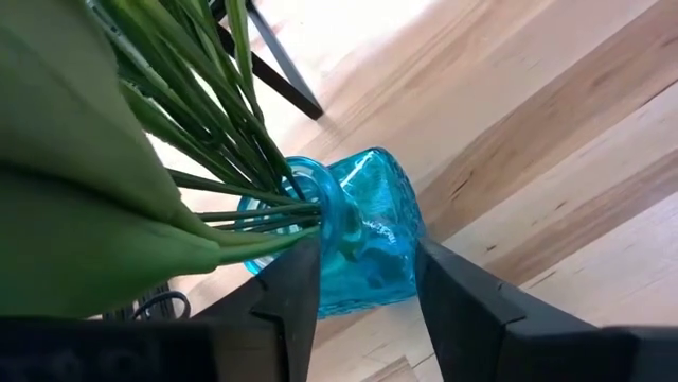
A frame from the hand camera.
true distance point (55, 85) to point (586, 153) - 22.5 centimeters
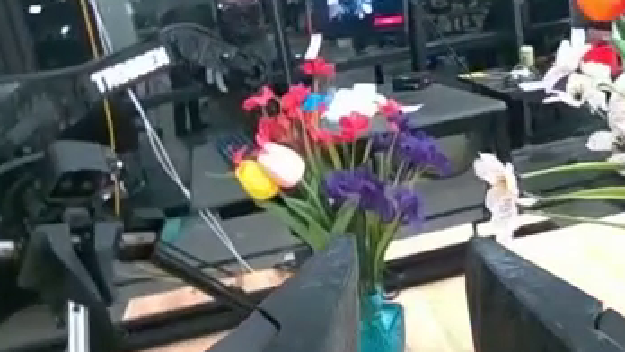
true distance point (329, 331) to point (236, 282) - 97.4 centimeters
